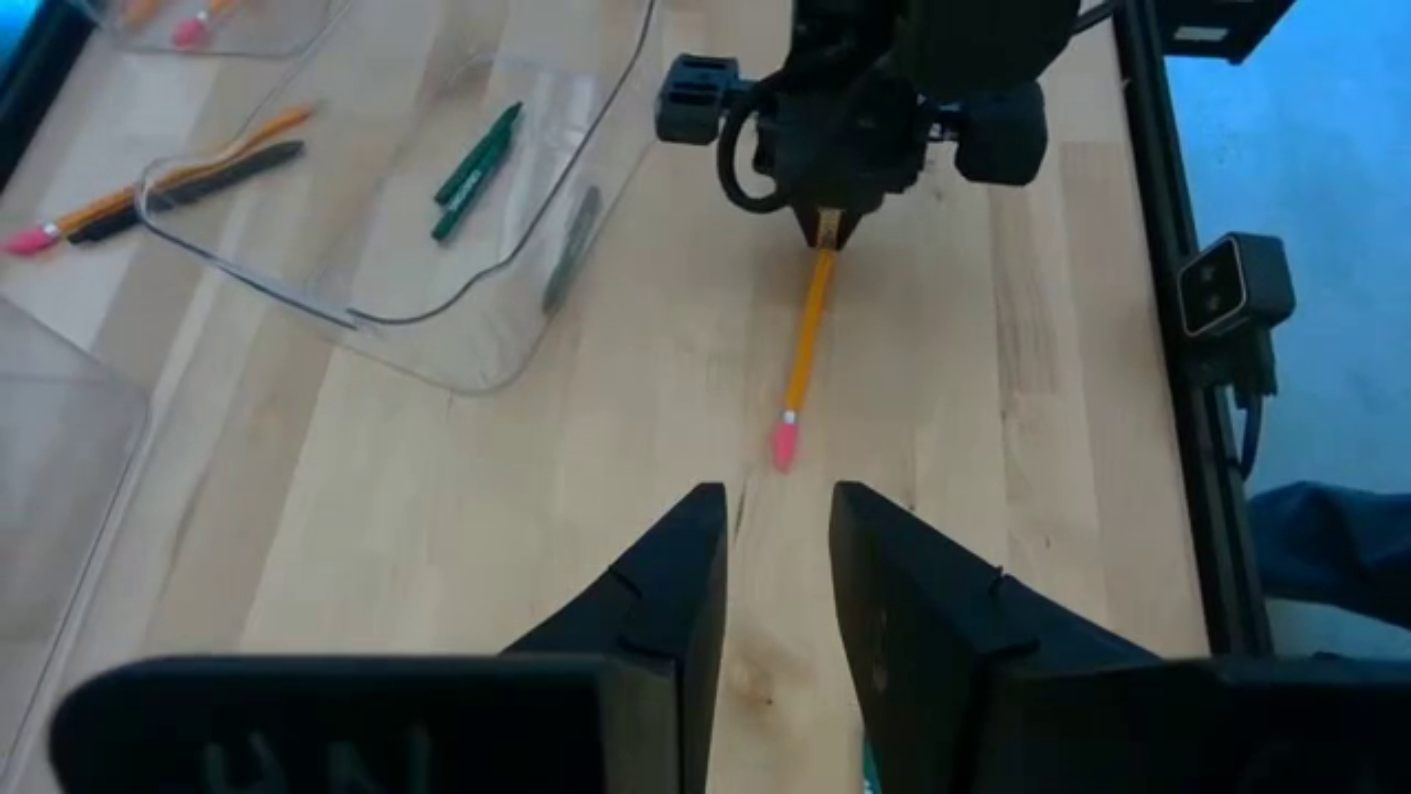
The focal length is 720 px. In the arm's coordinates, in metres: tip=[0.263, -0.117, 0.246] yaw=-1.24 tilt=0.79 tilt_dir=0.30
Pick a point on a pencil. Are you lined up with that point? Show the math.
Pencil: at (785, 431)
Spot straight below the gripper: (718, 673)
Offset right in the picture ≈ 0.035 m
Offset up in the picture ≈ 0.121 m
Picture right, in the arm's axes = (cos(yaw), sin(yaw)) = (cos(-1.24), sin(-1.24)) = (0.325, -0.946)
Picture up, in the arm's axes = (-sin(yaw), cos(yaw)) = (0.946, 0.325)
Move = offset right × picture right + offset up × picture up = 0.035 × (0.325, -0.946) + 0.121 × (0.946, 0.325) = (0.126, 0.006) m
Goal = tip + move = (0.263, -0.117) + (0.126, 0.006) = (0.389, -0.111) m
Distance to move = √(0.126² + 0.006²) = 0.126 m
Lined up (within 0.02 m)? 0.126 ≥ 0.02, so no
